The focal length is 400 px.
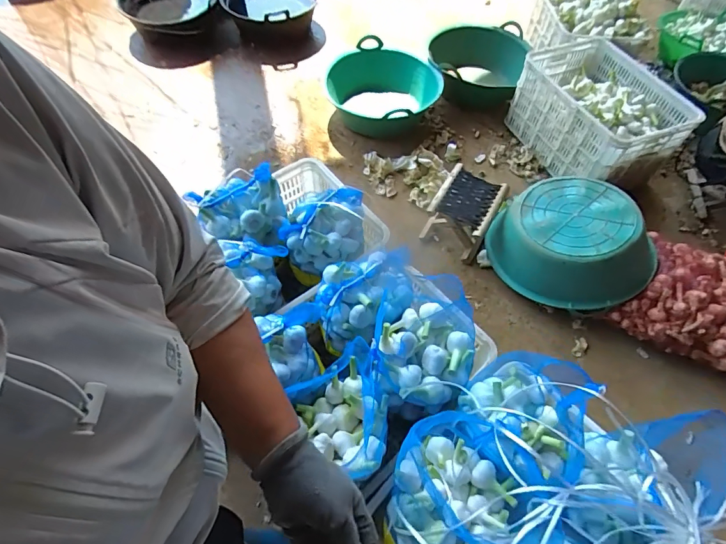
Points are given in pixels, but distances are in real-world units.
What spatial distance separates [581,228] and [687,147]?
2.833 ft

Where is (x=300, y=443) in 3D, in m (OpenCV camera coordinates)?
(-0.056, 0.153, 0.355)

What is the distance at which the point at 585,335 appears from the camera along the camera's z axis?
52.79 inches

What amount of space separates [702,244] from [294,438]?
1.82 meters

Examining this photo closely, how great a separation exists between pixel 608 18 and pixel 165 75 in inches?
78.11

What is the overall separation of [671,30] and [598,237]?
5.225ft

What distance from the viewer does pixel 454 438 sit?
79.9 cm

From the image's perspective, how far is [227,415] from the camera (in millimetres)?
363

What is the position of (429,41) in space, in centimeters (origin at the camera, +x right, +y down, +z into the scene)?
(32.9, -113.5, 196.2)

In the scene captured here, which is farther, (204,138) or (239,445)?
(204,138)

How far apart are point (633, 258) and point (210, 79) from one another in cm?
190.8

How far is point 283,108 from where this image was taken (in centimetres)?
180.4

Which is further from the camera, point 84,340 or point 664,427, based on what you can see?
point 664,427

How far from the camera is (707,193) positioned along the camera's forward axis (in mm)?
1634

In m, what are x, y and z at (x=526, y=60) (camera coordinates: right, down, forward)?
(0.658, -0.848, 1.599)

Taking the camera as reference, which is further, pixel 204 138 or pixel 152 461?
pixel 204 138

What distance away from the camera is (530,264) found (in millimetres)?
1302

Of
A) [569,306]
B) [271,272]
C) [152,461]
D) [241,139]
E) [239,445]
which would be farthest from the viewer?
[241,139]

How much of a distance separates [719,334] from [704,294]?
0.12 metres

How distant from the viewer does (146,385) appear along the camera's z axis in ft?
0.80

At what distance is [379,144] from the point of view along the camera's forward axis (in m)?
1.77

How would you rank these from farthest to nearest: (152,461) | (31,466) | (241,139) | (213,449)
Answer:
(241,139) → (213,449) → (152,461) → (31,466)

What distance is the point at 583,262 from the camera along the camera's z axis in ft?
3.92
